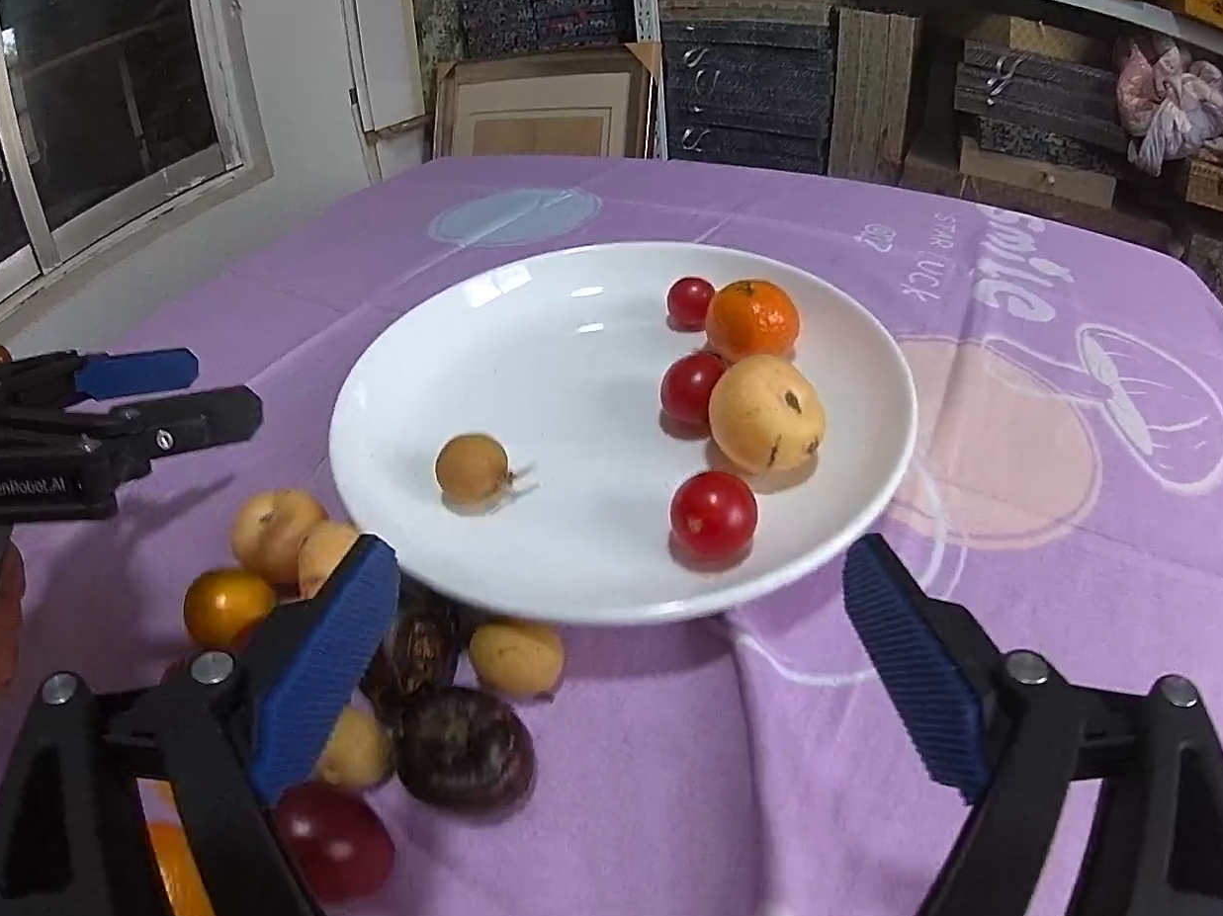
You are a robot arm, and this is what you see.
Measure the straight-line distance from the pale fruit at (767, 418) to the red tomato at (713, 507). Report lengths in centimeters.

4.3 centimeters

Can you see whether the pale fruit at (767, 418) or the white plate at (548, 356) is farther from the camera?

the white plate

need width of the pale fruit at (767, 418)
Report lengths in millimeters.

47 millimeters

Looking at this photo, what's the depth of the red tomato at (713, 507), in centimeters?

20.1 centimeters

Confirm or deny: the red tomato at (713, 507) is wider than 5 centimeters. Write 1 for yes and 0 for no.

0

